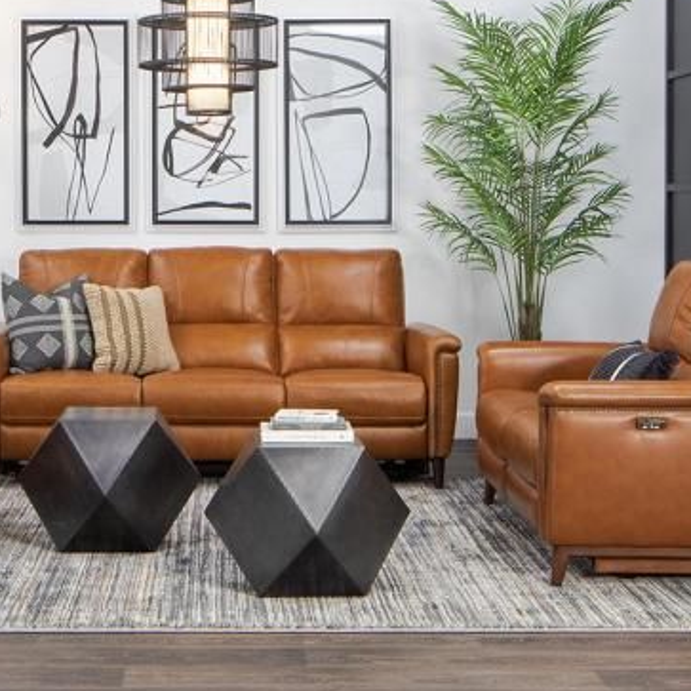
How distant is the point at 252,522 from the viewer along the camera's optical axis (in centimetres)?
422

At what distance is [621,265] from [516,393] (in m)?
1.87

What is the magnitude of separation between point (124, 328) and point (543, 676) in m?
2.89

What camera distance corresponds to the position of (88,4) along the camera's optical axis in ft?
22.3

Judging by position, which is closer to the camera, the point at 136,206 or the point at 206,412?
the point at 206,412

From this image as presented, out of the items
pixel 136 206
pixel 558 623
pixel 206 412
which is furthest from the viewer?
pixel 136 206

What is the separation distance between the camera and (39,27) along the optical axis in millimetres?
6764

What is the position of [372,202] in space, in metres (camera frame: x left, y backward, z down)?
(-0.13, -6.98, -0.70)

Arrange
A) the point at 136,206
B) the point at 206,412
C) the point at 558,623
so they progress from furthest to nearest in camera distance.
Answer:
the point at 136,206
the point at 206,412
the point at 558,623

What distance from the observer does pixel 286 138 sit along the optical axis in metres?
6.91

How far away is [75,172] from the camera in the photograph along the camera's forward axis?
22.5 feet

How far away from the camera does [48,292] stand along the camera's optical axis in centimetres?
621

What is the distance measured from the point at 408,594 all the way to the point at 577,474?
0.62 meters

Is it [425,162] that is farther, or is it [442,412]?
[425,162]

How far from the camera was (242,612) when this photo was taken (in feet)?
13.4

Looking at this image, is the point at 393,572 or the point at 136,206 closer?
the point at 393,572

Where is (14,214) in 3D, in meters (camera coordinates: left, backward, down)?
(1.63, -6.87, -0.64)

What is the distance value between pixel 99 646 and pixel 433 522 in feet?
5.92

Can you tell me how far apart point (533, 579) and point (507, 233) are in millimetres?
2448

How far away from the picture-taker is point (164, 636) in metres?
3.87

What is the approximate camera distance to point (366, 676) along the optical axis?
3.58 m

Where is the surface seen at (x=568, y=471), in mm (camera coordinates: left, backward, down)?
(-661, -4335, 372)

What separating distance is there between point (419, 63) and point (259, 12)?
2.71 feet
